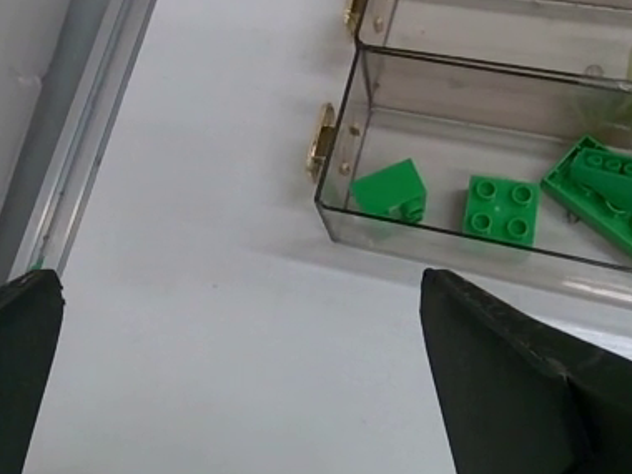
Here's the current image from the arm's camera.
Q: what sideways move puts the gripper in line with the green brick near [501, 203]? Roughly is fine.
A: Right by 12 cm
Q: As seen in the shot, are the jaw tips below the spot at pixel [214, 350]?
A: No
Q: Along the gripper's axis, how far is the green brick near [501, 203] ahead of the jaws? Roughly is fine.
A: 11 cm
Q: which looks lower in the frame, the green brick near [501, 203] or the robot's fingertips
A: The robot's fingertips
